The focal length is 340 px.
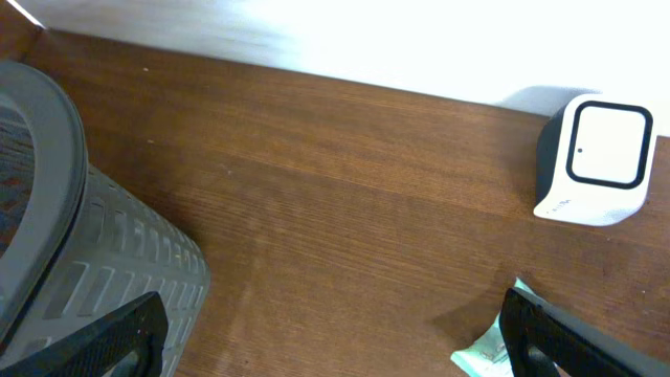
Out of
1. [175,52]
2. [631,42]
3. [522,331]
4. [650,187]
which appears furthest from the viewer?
[175,52]

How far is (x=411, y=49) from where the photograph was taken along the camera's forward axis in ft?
1.34

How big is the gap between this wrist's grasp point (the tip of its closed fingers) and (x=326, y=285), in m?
0.31

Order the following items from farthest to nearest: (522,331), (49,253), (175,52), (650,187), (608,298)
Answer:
(175,52)
(650,187)
(608,298)
(49,253)
(522,331)

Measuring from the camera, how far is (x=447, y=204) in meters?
0.42

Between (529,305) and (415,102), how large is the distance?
41.8 cm

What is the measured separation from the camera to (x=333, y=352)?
0.37 metres

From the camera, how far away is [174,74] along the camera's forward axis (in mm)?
512

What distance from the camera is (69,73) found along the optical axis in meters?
0.53

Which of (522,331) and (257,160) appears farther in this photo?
(257,160)

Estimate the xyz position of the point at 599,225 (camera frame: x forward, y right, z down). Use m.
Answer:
(0.396, 0.309, 0.043)

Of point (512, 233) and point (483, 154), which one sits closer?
point (512, 233)

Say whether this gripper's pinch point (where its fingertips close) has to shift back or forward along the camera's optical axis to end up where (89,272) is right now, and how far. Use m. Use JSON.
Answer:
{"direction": "forward", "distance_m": 0.090}

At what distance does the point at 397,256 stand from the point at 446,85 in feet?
0.77

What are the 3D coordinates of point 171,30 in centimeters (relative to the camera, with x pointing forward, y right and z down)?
(49.3, -24.2, -23.2)

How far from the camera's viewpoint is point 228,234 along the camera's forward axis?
0.42m

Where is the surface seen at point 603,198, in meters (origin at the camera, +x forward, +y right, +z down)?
(0.346, 0.274, 0.009)

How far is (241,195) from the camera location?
17.25 inches

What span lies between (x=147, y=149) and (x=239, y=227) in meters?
0.18

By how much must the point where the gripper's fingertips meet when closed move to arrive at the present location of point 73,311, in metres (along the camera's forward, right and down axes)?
(0.085, -0.140, 0.032)

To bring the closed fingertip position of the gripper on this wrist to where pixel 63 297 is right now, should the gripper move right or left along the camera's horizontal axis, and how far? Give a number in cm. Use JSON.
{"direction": "left", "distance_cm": 13.8}

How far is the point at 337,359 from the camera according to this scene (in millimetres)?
366

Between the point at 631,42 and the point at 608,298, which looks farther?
the point at 608,298

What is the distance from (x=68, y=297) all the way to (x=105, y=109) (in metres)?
0.42

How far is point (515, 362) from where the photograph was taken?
0.09 m

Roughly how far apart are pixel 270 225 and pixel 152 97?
274 millimetres

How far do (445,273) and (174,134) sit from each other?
0.40 meters
